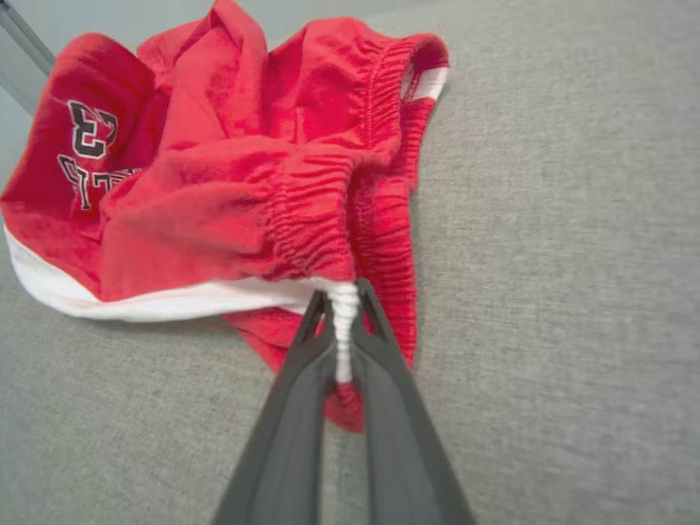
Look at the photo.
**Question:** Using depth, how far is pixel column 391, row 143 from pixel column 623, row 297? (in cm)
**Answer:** 9.3 centimeters

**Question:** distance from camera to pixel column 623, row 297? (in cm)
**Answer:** 10.8 centimeters

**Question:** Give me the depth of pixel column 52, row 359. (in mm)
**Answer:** 165 millimeters

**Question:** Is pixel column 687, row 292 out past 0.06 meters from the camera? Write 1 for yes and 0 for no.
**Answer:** 1

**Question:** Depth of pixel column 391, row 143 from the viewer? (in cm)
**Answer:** 14.4 centimeters

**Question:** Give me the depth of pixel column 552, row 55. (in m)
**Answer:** 0.182 meters

